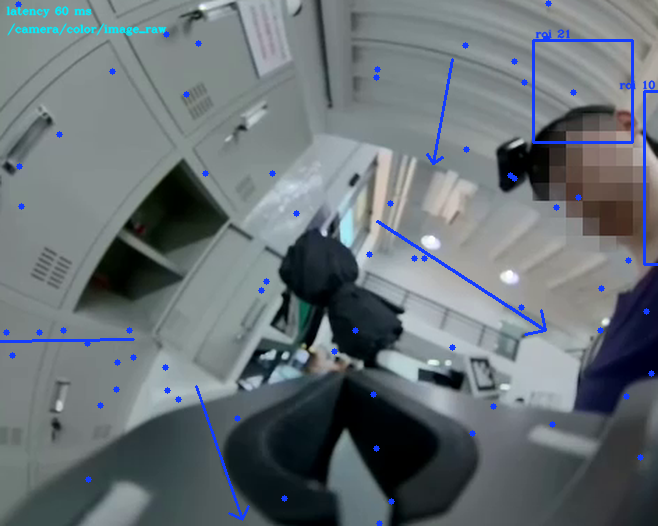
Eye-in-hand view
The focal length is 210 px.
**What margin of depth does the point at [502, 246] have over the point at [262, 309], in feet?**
10.5

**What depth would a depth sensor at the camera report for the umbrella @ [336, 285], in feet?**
1.0

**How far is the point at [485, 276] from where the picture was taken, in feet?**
14.8

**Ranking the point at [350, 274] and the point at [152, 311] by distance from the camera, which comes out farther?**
point at [152, 311]

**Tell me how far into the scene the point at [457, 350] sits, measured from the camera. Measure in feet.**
14.1

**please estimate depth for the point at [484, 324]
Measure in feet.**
14.1

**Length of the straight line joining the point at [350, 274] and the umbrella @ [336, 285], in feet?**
0.1

